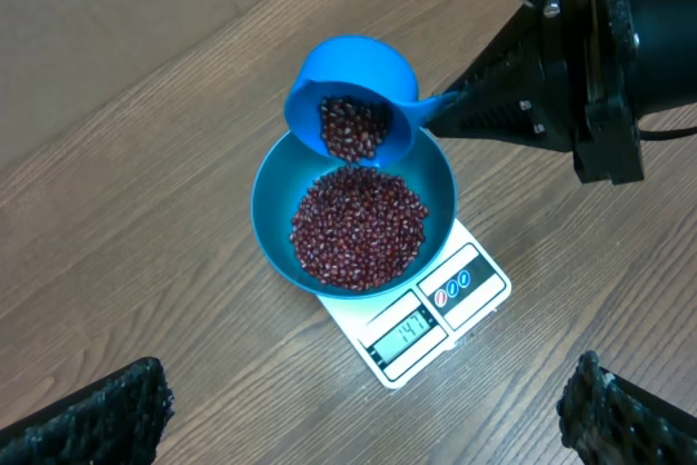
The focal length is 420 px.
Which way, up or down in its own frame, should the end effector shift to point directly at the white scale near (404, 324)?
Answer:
Move down.
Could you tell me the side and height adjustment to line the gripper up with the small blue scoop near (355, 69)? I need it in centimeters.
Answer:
It needs 1.0 cm left and 5.1 cm up.
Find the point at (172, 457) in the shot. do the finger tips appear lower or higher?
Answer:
The finger tips are higher in the shot.
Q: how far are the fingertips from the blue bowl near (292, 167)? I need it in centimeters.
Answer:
30.8 cm, roughly.
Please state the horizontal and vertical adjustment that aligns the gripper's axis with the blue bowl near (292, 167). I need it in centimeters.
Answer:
It's 7.4 cm left and 4.1 cm down.
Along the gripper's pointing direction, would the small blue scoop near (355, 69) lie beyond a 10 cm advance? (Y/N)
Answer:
Y
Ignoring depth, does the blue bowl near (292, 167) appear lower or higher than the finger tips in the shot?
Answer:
The blue bowl near (292, 167) is higher in the shot.
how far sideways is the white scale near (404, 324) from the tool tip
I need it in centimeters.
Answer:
2.9 cm right or so.
